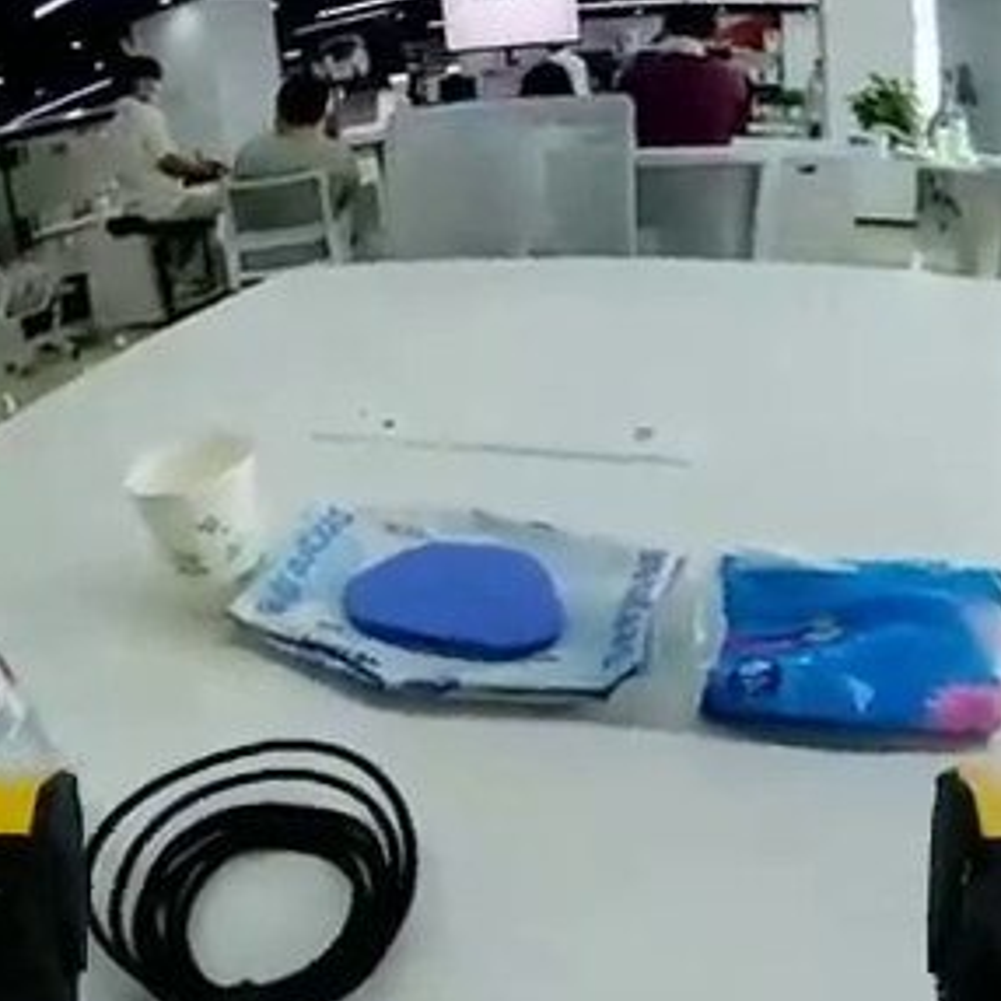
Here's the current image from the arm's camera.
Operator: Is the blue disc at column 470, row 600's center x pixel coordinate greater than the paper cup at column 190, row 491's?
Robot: yes
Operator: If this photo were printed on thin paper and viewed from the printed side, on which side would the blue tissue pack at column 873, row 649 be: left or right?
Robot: right
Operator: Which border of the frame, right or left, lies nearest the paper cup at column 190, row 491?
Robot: left
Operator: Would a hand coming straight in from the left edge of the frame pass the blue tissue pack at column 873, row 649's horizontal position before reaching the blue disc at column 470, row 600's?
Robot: no
